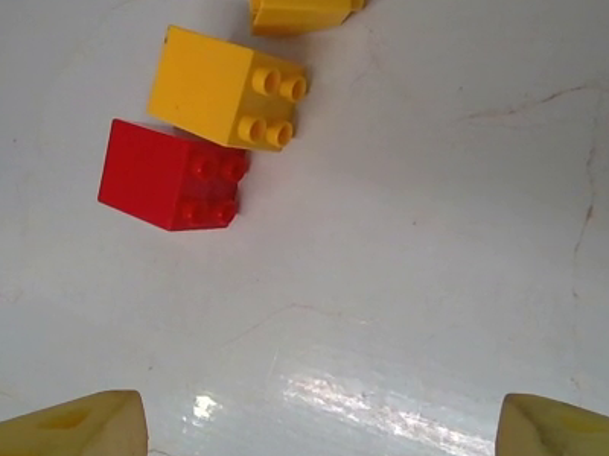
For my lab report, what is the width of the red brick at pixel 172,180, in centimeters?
3.2
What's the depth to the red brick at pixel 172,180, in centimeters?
20.1
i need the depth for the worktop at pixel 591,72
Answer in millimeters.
164
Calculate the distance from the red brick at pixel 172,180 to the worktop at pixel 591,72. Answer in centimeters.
13.2
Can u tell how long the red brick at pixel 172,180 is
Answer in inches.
1.9
